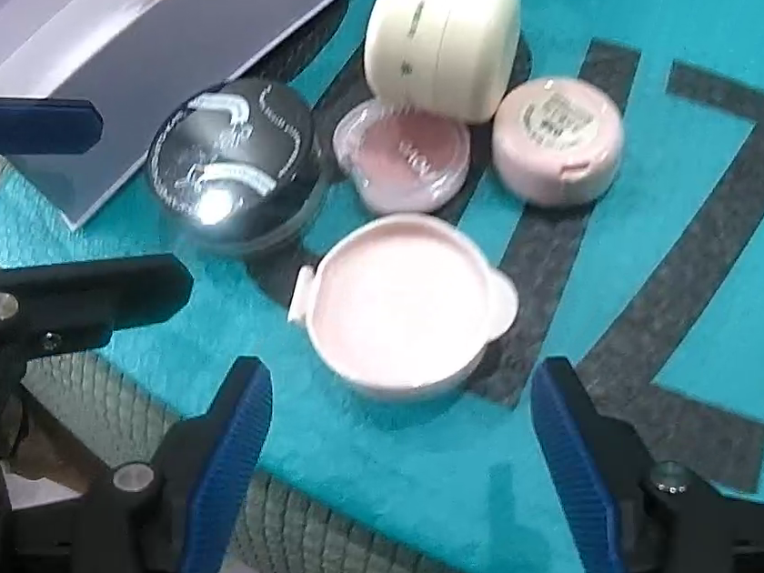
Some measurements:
How must the pink compact @ (407, 160) translate in the camera frame (left/right, up/down, forward/back) to arrive where the pink lid @ (402, 307) is? Use centimetres. -> 0.2 centimeters to the left, 4.8 centimeters down, 4.1 centimeters back
Quick check: is the pink lid @ (402, 307) narrow enough for fingers that open to 10 centimeters? Answer yes or no. -> Yes
